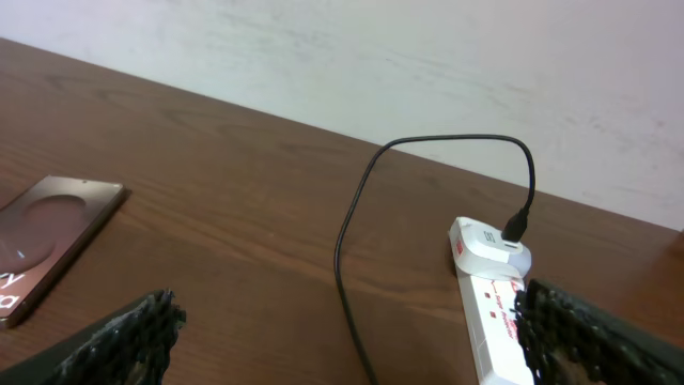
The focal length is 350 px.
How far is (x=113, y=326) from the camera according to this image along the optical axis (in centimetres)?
7.5

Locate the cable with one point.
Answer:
(342, 234)

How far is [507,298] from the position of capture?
30.9 cm

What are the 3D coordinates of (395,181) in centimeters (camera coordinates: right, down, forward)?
(8.3, -1.4, 50.3)

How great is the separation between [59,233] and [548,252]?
20.37 inches

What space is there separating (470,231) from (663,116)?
44.2 centimetres

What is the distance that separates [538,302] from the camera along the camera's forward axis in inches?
3.24

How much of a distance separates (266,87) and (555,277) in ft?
1.668

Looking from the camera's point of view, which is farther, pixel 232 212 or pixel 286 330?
pixel 232 212

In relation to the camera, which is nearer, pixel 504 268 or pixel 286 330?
pixel 286 330

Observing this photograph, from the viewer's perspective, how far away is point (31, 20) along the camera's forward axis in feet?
1.997

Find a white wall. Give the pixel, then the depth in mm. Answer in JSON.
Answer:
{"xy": [429, 64], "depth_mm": 547}

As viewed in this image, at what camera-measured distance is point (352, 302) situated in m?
0.302

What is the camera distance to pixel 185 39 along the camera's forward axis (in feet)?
1.902

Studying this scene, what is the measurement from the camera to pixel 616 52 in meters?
0.501

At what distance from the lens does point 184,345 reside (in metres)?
0.239

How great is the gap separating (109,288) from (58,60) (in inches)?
22.72

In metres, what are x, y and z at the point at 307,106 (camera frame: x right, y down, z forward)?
(-0.055, -0.147, 0.605)

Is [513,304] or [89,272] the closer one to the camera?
[89,272]
